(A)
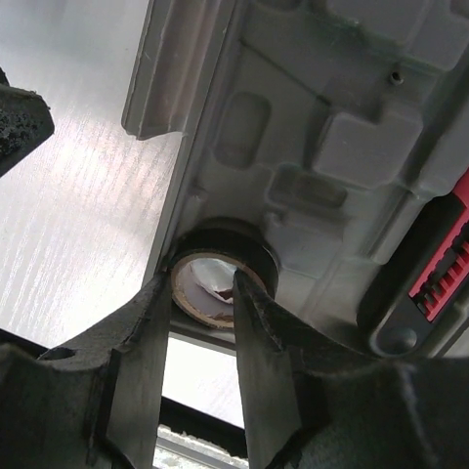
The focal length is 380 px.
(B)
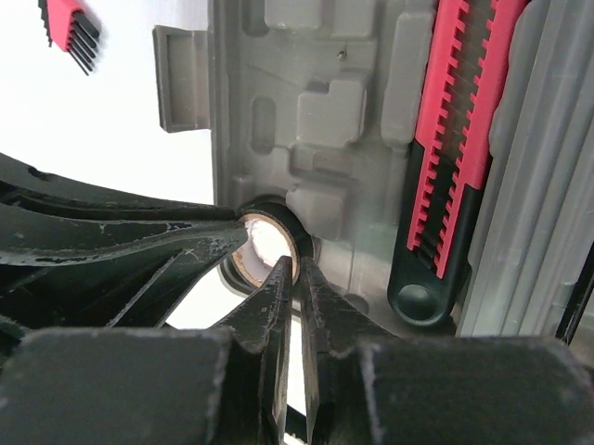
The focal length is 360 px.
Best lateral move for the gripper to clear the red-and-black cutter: left.
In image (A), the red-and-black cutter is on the right.
